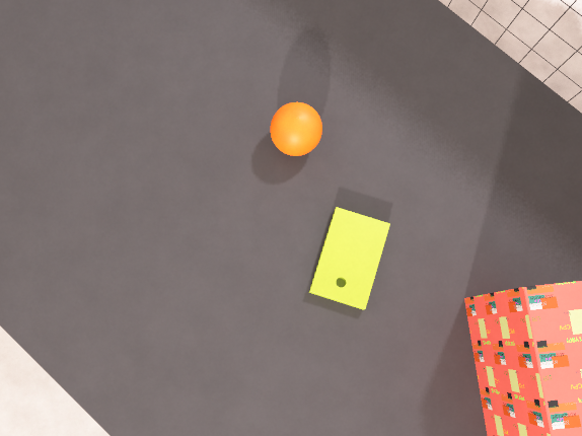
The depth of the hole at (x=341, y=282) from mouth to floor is 1.2 centimeters.
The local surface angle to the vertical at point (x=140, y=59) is 90 deg.
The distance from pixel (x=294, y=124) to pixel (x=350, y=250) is 17.2 centimeters.
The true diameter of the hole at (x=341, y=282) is 1.3 centimeters.
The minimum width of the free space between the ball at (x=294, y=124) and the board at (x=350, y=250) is 7.8 centimeters.
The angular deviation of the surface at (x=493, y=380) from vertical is 0 deg.
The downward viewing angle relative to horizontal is 76 deg.
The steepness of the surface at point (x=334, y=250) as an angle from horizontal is 0 deg.
